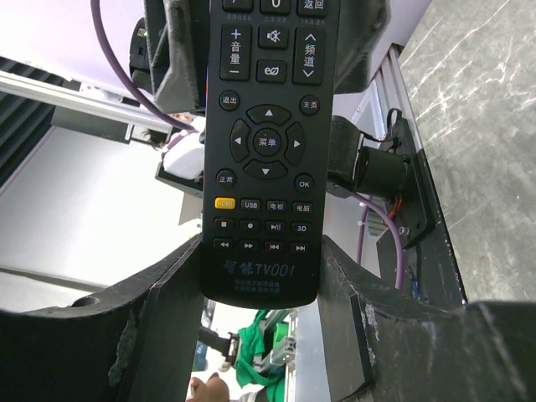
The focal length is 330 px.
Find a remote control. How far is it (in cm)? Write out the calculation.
Location: (272, 56)
Edges: (205, 150), (327, 155)
Size in pixels = sqrt((327 - 205)**2 + (155 - 150)**2) = 122 px
Real size ~ 4.5 cm
Distance from the camera = focal length * real size / size in pixels = 330 * 4.5 / 122 = 12.2 cm
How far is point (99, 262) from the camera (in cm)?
306.5
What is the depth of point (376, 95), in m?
0.615
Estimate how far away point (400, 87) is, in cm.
52.7
